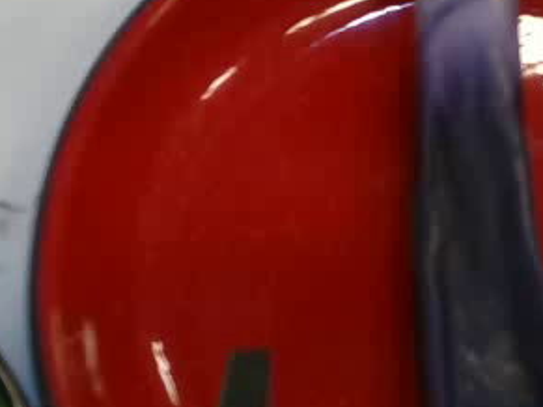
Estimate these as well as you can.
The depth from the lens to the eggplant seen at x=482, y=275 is two hundred seventy-seven millimetres.
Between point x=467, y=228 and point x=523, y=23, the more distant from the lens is point x=523, y=23.
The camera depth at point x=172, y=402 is three hundred one millimetres.
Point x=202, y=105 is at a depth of three hundred thirty-one millimetres.
